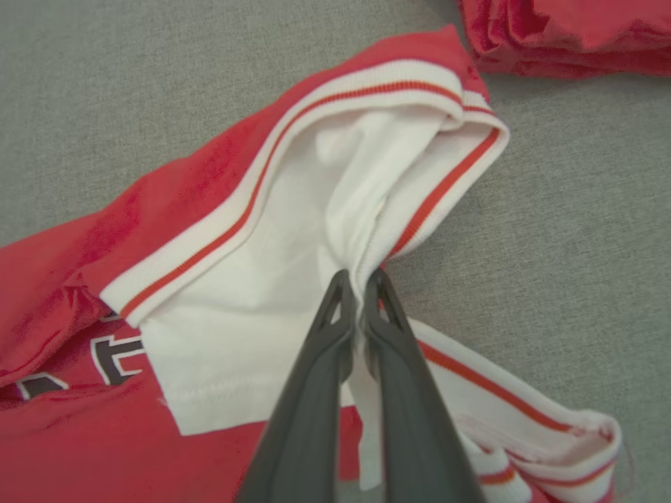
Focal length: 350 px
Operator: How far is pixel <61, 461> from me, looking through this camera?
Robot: The camera's distance to pixel <61, 461> comes out to 15.3 centimeters.
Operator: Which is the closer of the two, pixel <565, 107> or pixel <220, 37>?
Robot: In the depth comparison of pixel <565, 107> and pixel <220, 37>, the closer one is pixel <565, 107>.
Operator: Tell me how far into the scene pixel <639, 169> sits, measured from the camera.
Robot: The picture puts pixel <639, 169> at a depth of 14.9 centimeters.
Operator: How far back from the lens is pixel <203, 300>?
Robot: Pixel <203, 300> appears at a camera distance of 13.9 centimeters.
